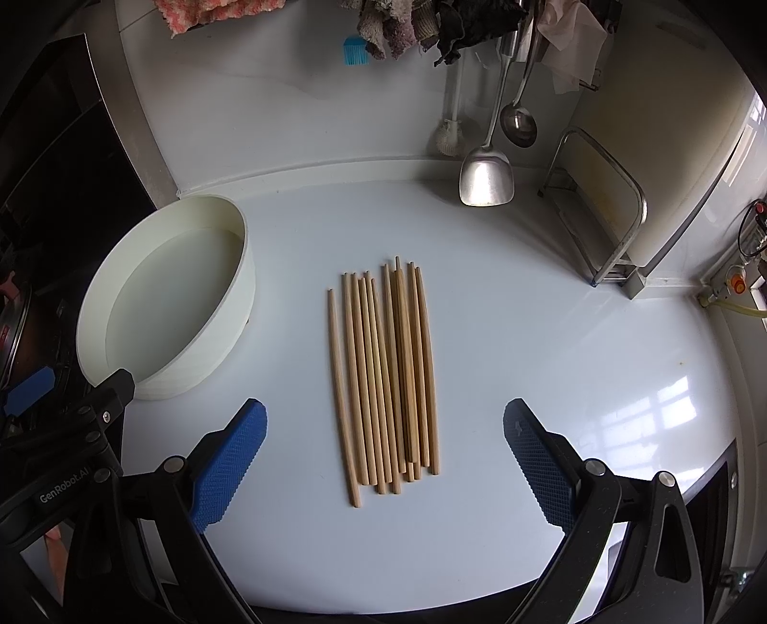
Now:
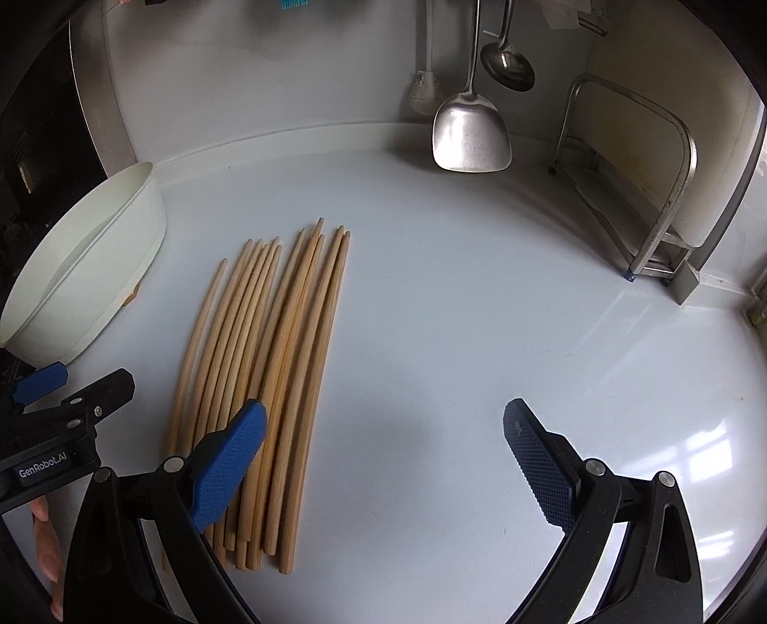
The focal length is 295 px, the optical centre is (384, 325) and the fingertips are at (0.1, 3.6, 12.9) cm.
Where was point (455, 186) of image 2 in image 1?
[475, 219]
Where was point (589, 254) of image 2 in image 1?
[566, 268]
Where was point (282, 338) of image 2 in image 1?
[404, 354]
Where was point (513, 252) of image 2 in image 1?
[517, 274]
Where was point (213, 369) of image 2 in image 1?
[362, 378]
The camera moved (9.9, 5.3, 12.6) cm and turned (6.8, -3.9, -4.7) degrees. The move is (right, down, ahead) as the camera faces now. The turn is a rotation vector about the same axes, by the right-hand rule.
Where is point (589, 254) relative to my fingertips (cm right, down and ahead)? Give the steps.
Match in image 1: (566, 268)
Lens distortion: too large to triangulate
Estimated depth ≈ 22.8 cm
Right of the camera ≈ 19.7 cm
Down from the camera ≈ -6.9 cm
From the fingertips = (right, down, depth) - fingertips = (19.7, -6.9, 22.8) - (0.1, 3.6, 12.9) = (19.6, -10.5, 9.9) cm
If I closed now, would that point be between the fingertips? no
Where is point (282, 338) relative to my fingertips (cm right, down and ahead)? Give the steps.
Match in image 1: (404, 354)
Lens distortion: small
With the camera's turn undone = (404, 354) rotated by (-6.8, 3.9, 4.7) degrees = (421, 393)
Parallax in x = 421 - 282 = 139 px
Pixels from centre = 421 - 384 = 37 px
Depth = (focal length × move right - pixels from centre × move ahead) / parallax = (295 × 9.9 - 37 × 12.6) / 139 = (2920.5 - 466.2) / 139 = 2454.3 / 139 = 17.7 cm
Right of the camera ≈ -6.4 cm
Down from the camera ≈ 0.8 cm
From the fingertips = (right, down, depth) - fingertips = (-6.4, 0.8, 17.7) - (0.1, 3.6, 12.9) = (-6.5, -2.8, 4.8) cm
If I closed now, would that point be between the fingertips? no
